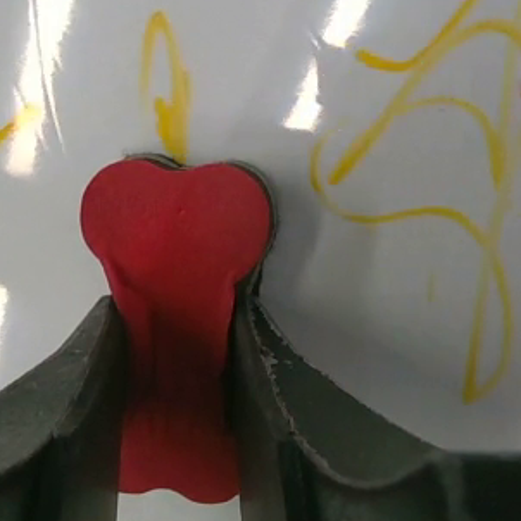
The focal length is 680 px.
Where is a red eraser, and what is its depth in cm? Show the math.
Position in the image: (175, 237)
Edge pixels: (161, 488), (179, 169)
Apparent size = √((179 - 161)² + (488 - 169)²) = 320 px
Actual size ≈ 6.7 cm
Depth = focal length × actual size / apparent size = 680 × 6.7 / 320 = 14.2 cm
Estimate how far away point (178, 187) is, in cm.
13.3
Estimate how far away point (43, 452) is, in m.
0.069
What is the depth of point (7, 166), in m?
0.163
